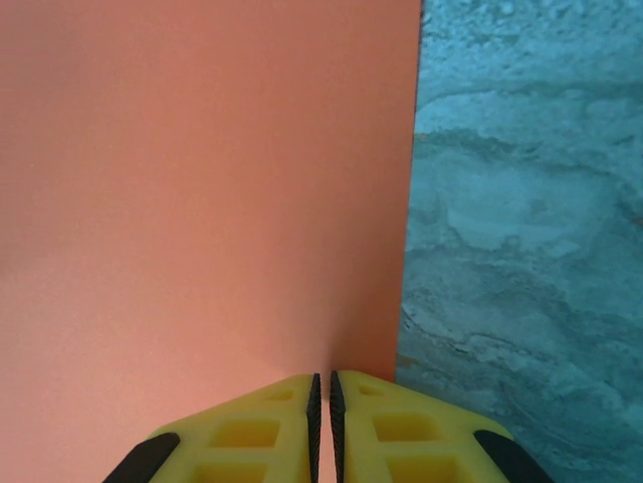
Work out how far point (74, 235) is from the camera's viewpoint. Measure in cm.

Approximately 11.7 cm.

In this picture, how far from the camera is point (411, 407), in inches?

Approximately 2.8 in.

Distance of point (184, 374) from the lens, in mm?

Approximately 112 mm.

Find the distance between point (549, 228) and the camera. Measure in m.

Approximately 0.064 m.

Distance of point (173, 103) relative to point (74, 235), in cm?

Approximately 5.5 cm.

